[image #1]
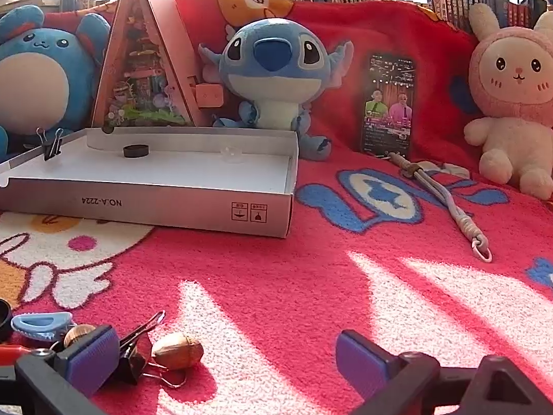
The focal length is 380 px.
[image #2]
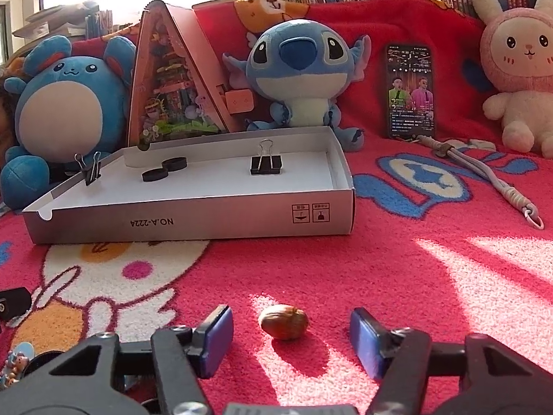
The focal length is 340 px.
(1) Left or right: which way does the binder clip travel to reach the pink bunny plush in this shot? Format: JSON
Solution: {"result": "right"}
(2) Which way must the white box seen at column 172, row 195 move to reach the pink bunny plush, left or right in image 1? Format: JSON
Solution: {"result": "right"}
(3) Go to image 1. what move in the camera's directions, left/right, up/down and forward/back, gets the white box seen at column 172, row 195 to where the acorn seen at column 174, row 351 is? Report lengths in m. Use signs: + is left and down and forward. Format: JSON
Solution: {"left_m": -0.019, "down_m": 0.084, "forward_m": -0.119}
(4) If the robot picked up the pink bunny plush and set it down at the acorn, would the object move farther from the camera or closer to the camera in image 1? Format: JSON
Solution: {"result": "closer"}
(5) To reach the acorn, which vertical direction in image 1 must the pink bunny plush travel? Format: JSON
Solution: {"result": "down"}
